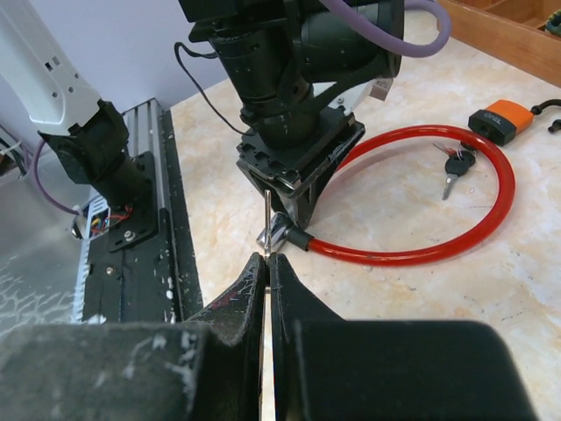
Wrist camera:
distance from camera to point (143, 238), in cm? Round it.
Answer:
44 cm
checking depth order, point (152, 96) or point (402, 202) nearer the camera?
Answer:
point (402, 202)
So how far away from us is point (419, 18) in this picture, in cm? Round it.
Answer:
58 cm
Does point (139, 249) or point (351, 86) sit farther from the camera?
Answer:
point (139, 249)
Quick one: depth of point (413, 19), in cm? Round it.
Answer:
58 cm
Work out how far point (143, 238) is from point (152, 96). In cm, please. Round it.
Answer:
42 cm
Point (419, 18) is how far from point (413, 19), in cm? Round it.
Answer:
1 cm
